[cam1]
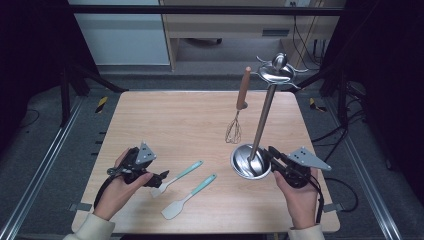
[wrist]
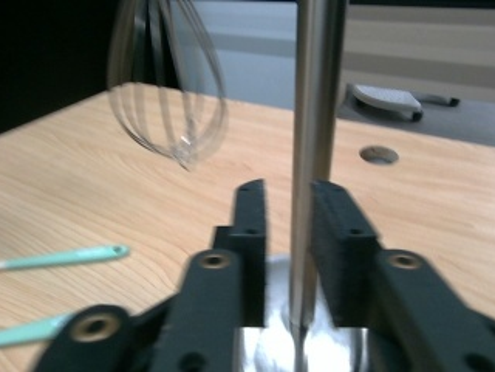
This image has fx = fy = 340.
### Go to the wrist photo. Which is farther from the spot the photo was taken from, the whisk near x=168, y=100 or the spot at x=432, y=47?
the spot at x=432, y=47

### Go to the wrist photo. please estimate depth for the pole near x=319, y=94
approx. 134 mm

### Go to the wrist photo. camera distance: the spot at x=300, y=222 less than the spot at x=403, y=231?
yes

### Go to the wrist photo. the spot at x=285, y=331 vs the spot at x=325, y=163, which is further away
the spot at x=285, y=331

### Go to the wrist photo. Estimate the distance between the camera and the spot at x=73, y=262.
approx. 309 mm

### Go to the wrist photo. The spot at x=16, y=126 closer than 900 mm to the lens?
no

